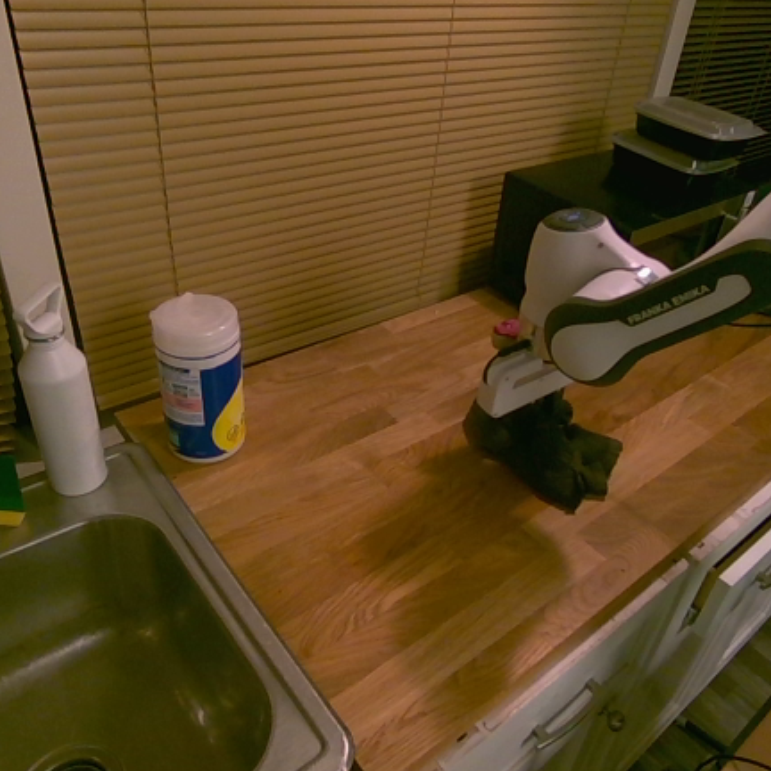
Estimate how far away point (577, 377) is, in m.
0.728
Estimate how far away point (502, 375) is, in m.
0.858
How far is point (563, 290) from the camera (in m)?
0.798
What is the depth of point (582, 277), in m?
0.789
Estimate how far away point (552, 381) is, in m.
0.919
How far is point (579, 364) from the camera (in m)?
0.716
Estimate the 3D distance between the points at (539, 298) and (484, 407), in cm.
16.0
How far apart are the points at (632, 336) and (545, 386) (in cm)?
24.9
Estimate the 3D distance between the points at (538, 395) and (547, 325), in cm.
19.4
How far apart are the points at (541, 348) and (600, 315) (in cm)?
17.1
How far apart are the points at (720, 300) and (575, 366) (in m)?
0.154
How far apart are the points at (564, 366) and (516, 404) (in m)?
0.183
